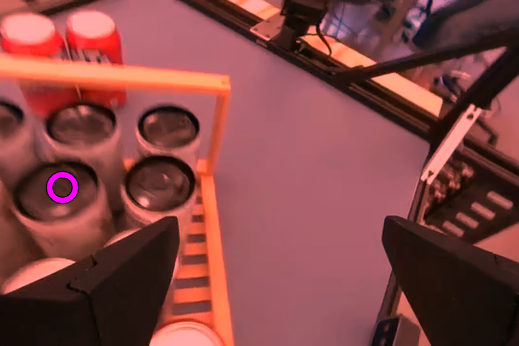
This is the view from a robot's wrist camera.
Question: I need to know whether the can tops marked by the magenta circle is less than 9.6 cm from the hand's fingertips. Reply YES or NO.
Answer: NO

